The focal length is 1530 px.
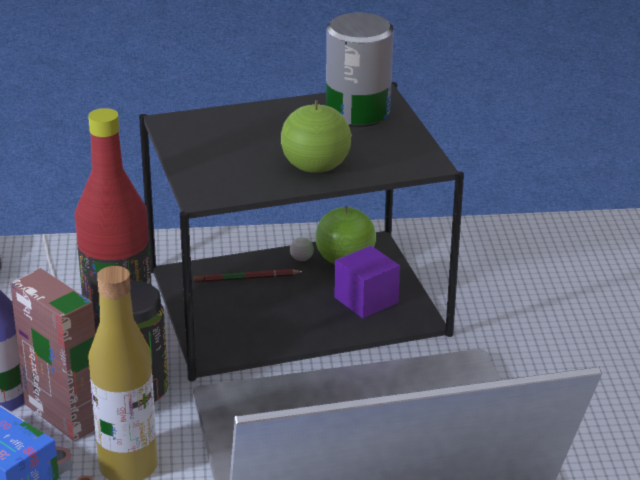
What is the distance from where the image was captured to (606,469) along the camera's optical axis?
155.9 centimetres

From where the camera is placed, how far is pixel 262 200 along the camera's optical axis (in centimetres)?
159.0

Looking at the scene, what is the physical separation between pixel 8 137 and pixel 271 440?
255.8 centimetres

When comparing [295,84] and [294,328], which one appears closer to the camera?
[294,328]

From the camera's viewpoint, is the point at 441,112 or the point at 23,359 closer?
the point at 23,359

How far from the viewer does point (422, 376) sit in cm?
166.8

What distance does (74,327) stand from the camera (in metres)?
1.523

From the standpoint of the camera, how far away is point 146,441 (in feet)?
4.991

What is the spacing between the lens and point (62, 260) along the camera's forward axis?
6.163 ft

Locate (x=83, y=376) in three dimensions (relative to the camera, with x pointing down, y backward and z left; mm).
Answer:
(139, -1560, 241)

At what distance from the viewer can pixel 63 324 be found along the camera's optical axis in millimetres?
1510

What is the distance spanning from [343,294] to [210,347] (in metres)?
0.173

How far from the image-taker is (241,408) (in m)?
1.619

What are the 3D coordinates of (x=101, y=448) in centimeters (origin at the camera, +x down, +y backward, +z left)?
(20.7, -152.5, 21.7)

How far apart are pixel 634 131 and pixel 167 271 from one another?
2207 millimetres

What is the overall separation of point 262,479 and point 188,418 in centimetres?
24.4
